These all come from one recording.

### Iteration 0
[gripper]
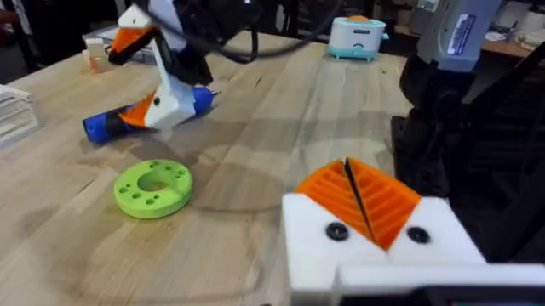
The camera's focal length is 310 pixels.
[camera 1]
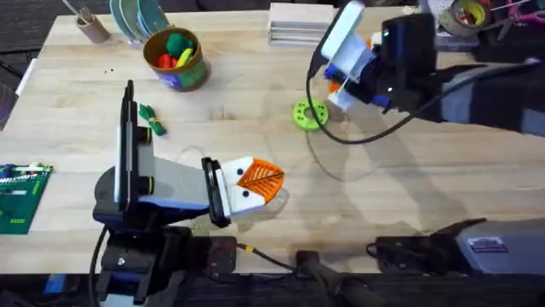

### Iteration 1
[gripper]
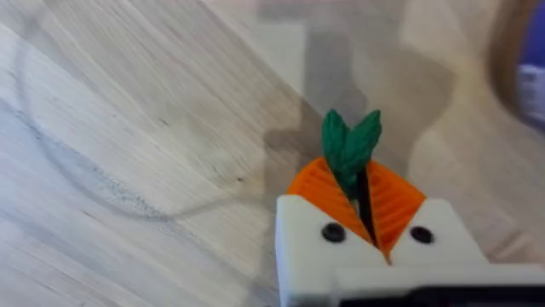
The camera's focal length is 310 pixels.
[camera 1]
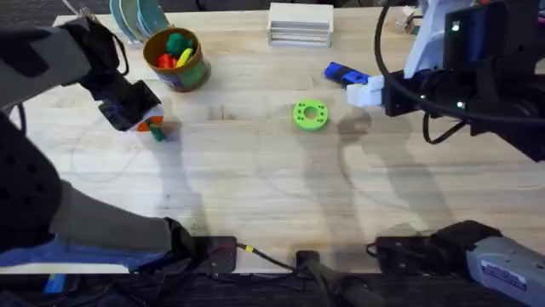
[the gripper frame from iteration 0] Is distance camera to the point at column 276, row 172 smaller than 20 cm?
No.

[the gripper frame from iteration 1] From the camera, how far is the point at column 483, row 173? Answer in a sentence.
The point at column 483, row 173 sits 22.3 cm from the camera.

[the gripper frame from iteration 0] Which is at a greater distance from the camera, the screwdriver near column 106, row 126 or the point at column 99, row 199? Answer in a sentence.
Out of the screwdriver near column 106, row 126 and the point at column 99, row 199, the one further from the camera is the screwdriver near column 106, row 126.

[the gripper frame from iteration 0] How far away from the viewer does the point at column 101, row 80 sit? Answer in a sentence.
The point at column 101, row 80 sits 61.1 cm from the camera.

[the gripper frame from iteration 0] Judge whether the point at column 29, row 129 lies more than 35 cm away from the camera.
Yes.

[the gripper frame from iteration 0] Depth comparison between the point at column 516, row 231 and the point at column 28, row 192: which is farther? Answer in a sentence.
Of the point at column 516, row 231 and the point at column 28, row 192, the more remote from the camera is the point at column 28, row 192.

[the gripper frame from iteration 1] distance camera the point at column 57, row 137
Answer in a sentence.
The point at column 57, row 137 appears at a camera distance of 21.5 cm.

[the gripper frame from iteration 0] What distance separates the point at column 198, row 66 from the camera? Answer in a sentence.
The distance from the camera to the point at column 198, row 66 comes out to 36.4 cm.

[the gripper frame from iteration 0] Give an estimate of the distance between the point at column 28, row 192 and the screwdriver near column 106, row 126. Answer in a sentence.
The straight-line distance between the point at column 28, row 192 and the screwdriver near column 106, row 126 is 12.4 cm.

